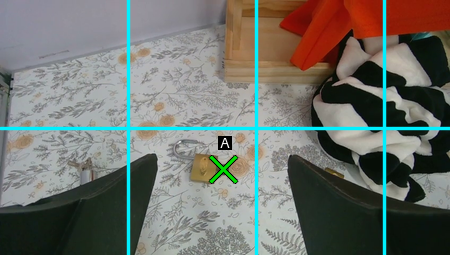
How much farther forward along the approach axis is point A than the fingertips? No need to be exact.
approximately 11 centimetres
